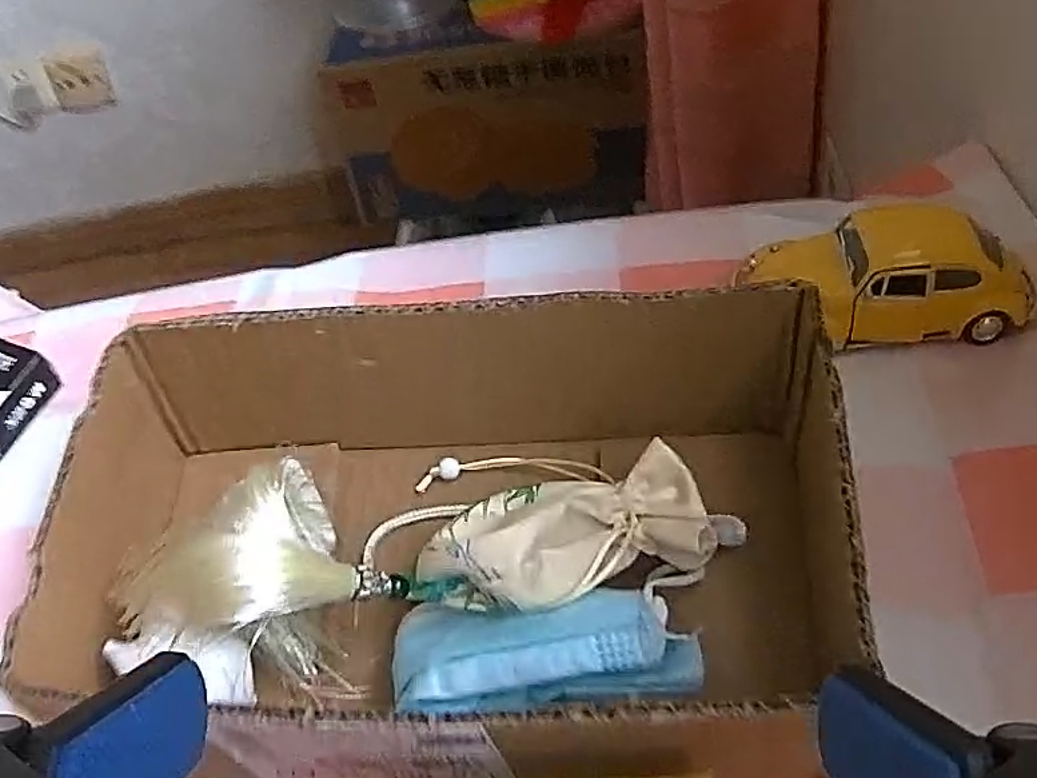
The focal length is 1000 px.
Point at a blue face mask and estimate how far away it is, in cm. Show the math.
Location: (605, 642)
Edges: (392, 664), (695, 638)
Size in the image = sqrt((695 - 392)**2 + (664 - 638)**2) = 304 px
Actual size ~ 8.3 cm
Distance from the camera = focal length * actual size / size in the image = 1000 * 8.3 / 304 = 27.3 cm
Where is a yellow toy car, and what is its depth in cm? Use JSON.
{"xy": [901, 274], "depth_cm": 33.4}
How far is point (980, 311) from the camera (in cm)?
34.2
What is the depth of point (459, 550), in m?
0.263
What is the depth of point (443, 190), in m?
1.046
